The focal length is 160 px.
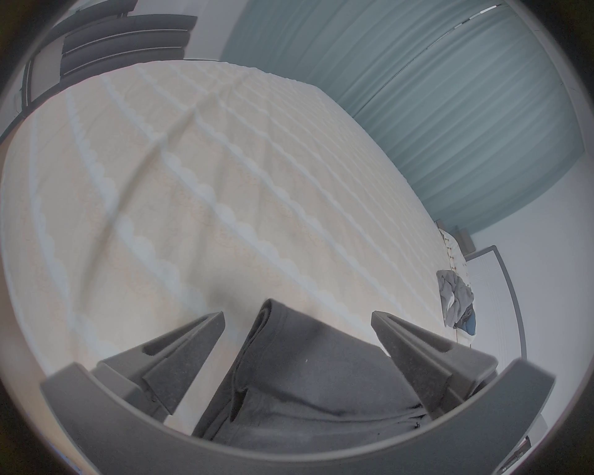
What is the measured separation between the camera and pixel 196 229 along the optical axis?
0.423ft

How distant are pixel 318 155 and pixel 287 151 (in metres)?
0.09

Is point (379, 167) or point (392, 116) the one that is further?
point (392, 116)

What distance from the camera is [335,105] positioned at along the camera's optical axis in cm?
80.6

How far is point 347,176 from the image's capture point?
354 mm

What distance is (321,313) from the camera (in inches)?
6.53

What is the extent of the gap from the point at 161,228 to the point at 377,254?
0.32 m

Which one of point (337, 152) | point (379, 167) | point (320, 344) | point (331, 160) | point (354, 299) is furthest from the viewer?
point (379, 167)

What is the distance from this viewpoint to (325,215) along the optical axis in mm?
240

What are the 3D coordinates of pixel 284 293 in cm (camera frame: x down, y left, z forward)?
(5.5, 1.1, 15.2)

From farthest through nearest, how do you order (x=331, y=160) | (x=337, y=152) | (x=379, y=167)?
1. (x=379, y=167)
2. (x=337, y=152)
3. (x=331, y=160)

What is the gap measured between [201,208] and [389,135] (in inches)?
58.59

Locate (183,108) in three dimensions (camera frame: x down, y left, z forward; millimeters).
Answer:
(-195, 168, 169)

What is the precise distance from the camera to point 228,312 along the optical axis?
11.8cm

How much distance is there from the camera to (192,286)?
0.11 metres

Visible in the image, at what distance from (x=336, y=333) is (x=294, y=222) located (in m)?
0.14

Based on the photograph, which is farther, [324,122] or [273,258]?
[324,122]

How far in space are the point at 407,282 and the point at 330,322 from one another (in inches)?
10.90

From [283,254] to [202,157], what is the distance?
0.15 meters

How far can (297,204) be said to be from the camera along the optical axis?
21.5 centimetres

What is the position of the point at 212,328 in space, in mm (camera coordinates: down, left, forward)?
(52, 47, 78)

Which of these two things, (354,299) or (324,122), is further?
(324,122)

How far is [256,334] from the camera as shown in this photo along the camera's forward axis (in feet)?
0.39
